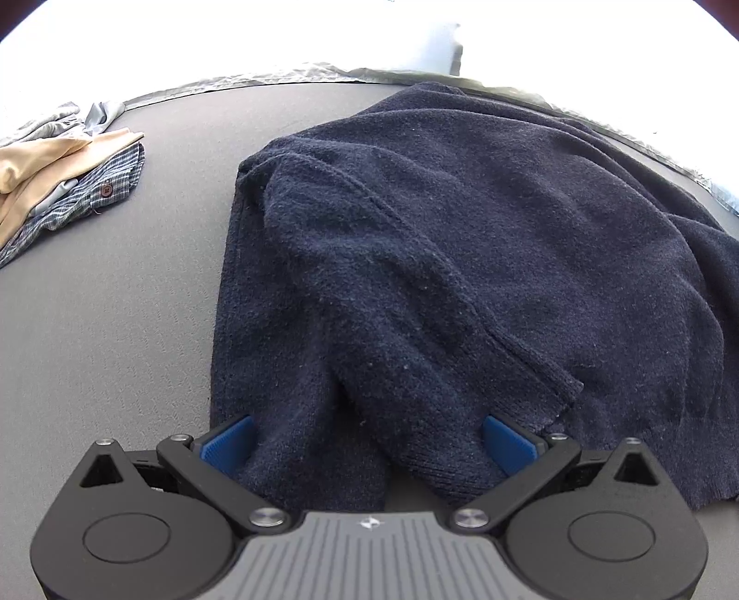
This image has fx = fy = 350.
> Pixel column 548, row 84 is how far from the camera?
35.8 cm.
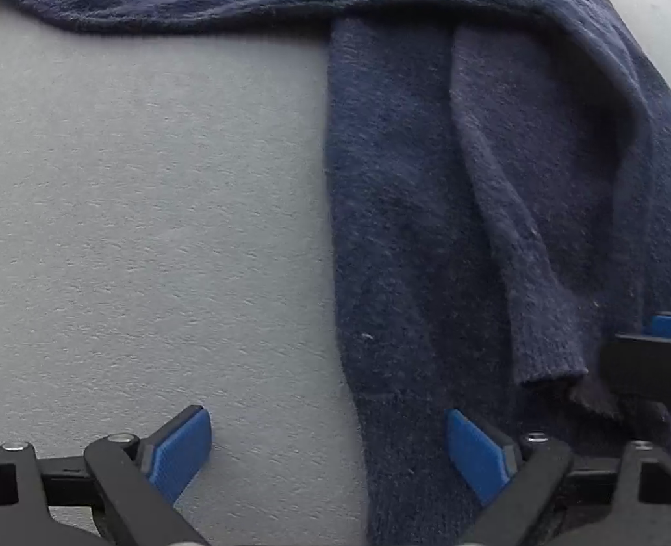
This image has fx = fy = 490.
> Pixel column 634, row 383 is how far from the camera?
12.8 cm.
